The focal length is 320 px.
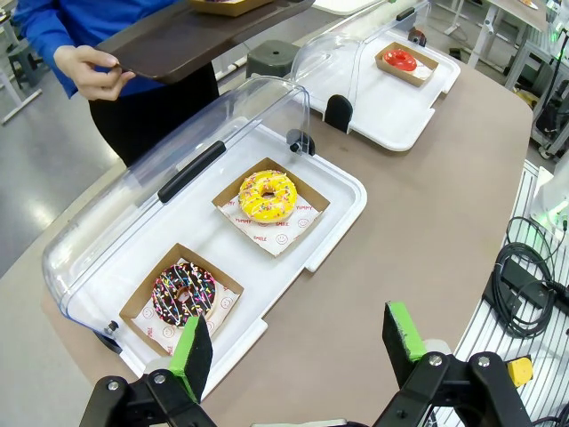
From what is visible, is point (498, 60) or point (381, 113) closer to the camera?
point (381, 113)

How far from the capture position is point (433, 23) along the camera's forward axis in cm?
276.5

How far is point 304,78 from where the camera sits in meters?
0.60

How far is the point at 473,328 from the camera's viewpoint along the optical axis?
569mm

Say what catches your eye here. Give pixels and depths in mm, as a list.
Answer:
- sprinkled donut [183,294]: 418 mm

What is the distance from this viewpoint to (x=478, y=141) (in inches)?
24.79

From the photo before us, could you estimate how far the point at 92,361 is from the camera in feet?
1.32

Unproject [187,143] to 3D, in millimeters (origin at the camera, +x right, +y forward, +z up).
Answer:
(-115, 364, 88)

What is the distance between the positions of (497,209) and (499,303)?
0.21 m

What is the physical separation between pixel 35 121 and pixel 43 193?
2.847 ft

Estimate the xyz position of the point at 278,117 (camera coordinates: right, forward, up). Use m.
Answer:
(-0.007, 0.455, 0.146)

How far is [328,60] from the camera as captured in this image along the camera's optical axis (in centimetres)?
54.3

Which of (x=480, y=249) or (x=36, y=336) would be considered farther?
(x=36, y=336)

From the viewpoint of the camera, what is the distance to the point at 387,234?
1.686ft

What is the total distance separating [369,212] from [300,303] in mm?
197

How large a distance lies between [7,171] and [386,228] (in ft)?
8.19

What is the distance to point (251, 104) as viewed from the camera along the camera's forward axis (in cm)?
39.7

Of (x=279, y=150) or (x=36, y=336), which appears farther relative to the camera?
(x=36, y=336)
